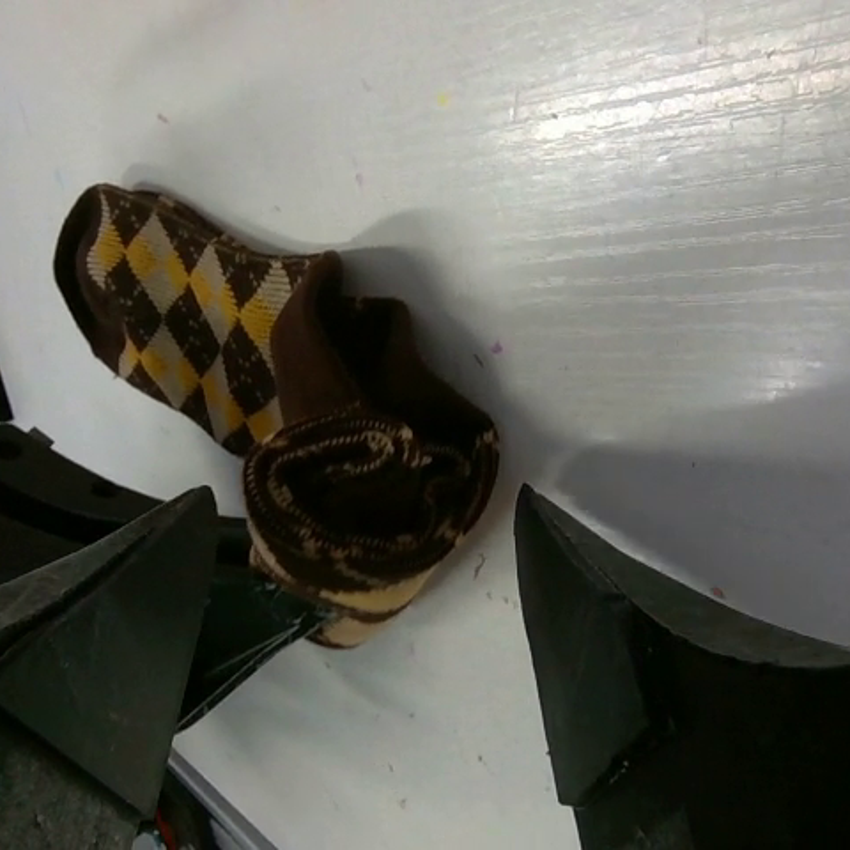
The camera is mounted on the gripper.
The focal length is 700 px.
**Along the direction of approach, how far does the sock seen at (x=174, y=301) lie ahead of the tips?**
Around 0.097 m to go.

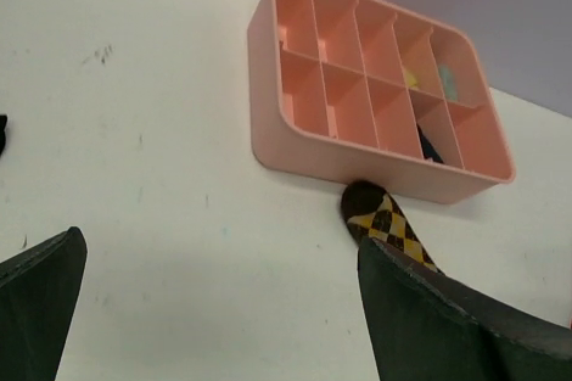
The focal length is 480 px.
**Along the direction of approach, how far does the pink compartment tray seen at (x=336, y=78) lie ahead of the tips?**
Around 0.359 m to go.

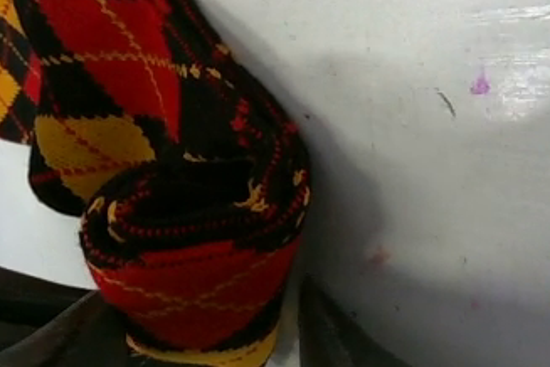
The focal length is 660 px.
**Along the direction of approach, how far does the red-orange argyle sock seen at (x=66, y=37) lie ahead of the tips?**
Around 0.051 m to go.

